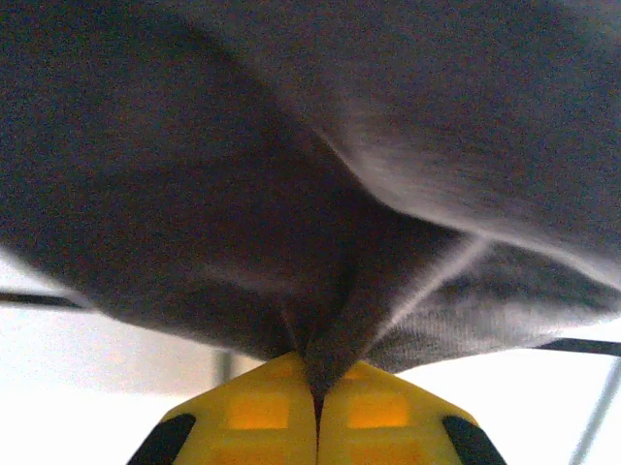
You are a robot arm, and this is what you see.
Question: Can you tell how far the charcoal grey t-shirt located at (291,174) is from the camera (millimeters)? Digits only.
Answer: 79

Question: Is the white table located at (107,387) less than 210 millimetres out from the lens?
Answer: yes

Question: Give an estimate of the distance between the white table located at (107,387) and the charcoal grey t-shirt located at (291,174). Use millimeters. Digits only.
Answer: 74

Question: what depth is the spot at pixel (65,402) at
Use millimeters. Digits only.
Answer: 100

